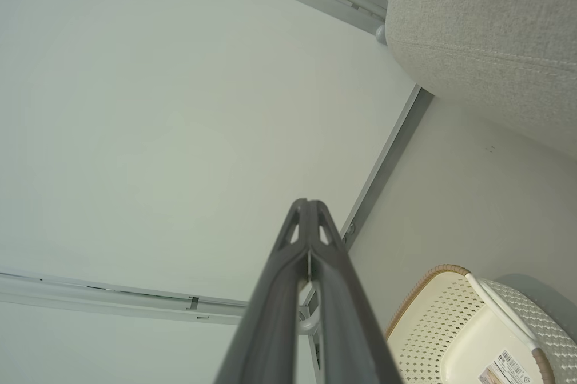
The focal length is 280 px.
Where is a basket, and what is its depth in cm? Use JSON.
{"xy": [475, 340], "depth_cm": 48.8}
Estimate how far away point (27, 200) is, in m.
0.738
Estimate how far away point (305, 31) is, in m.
0.639
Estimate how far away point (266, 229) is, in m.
0.891
